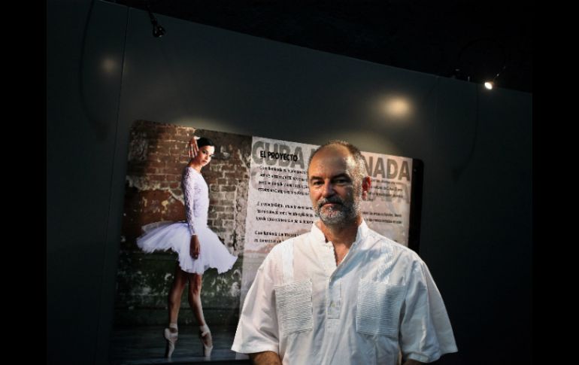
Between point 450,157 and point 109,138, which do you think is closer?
point 109,138

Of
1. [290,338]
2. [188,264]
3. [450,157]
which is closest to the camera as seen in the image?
[290,338]

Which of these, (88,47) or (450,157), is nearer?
(88,47)

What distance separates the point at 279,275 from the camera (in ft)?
7.49

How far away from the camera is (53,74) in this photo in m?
2.43

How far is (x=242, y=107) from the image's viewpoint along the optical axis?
2.78 meters

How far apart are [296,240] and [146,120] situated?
1015 mm

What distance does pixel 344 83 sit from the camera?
3057 millimetres

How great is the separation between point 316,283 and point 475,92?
2.05 meters

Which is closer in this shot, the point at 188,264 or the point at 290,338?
the point at 290,338

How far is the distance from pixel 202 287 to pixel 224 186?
1.84 ft

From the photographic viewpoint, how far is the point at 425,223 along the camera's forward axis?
3.21 meters

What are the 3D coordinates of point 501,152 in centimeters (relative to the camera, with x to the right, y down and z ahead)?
(153, -22, 351)

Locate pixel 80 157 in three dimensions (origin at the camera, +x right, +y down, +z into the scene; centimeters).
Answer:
(-106, -13, 245)

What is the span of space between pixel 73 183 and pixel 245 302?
105cm

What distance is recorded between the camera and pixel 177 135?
102 inches

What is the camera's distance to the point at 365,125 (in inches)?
122

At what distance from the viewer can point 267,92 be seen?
285 cm

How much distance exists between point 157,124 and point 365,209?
52.2 inches

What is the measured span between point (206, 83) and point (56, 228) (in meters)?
1.09

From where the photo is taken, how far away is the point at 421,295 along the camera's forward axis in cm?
218

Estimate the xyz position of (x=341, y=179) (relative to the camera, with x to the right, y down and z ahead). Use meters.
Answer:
(0.24, -0.01, 2.27)

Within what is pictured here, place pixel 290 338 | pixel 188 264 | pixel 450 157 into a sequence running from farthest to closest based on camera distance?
pixel 450 157
pixel 188 264
pixel 290 338
